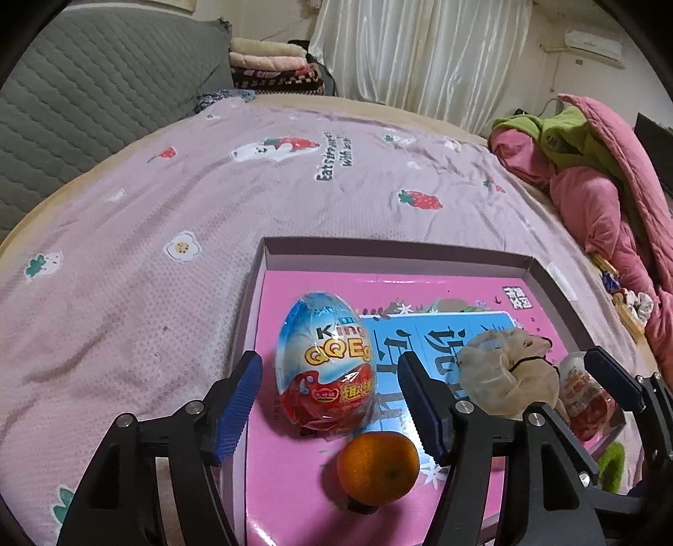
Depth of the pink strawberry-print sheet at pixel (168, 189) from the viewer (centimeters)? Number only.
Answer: 28
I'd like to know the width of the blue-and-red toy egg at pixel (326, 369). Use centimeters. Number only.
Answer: 5
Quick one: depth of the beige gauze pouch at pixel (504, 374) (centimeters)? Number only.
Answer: 12
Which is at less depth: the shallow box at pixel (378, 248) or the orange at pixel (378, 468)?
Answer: orange
